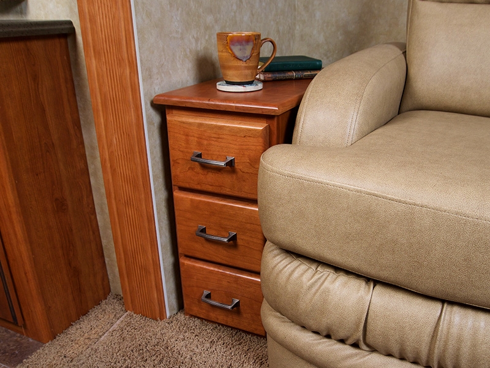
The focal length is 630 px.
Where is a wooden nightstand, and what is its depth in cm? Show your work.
Position in the image: (223, 192)
Endpoints: (215, 321), (217, 80)
Size in pixels = sqrt((217 - 215)**2 + (321 - 80)**2) = 241 px
Actual size ~ 50.9 cm
Depth = focal length * actual size / size in pixels = 630 * 50.9 / 241 = 133.1 cm
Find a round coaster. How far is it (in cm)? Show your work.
Position in the image: (239, 87)
Endpoints: (216, 87), (263, 86)
Size in pixels = sqrt((263 - 216)**2 + (87 - 86)**2) = 47 px
Actual size ~ 9.9 cm
Depth = focal length * actual size / size in pixels = 630 * 9.9 / 47 = 132.7 cm
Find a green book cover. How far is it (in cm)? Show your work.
Position in the image: (291, 63)
Endpoints: (261, 64), (321, 63)
Size in pixels = sqrt((321 - 261)**2 + (64 - 63)**2) = 60 px
Actual size ~ 14.6 cm
Depth = focal length * actual size / size in pixels = 630 * 14.6 / 60 = 153.3 cm
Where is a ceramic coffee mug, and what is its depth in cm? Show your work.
Position in the image: (241, 56)
Endpoints: (233, 84), (248, 32)
Size in pixels = sqrt((248 - 233)**2 + (84 - 32)**2) = 54 px
Actual size ~ 11.4 cm
Depth = focal length * actual size / size in pixels = 630 * 11.4 / 54 = 133.0 cm
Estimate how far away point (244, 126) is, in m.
1.240
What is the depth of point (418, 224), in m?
0.983
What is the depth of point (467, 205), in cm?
95.8
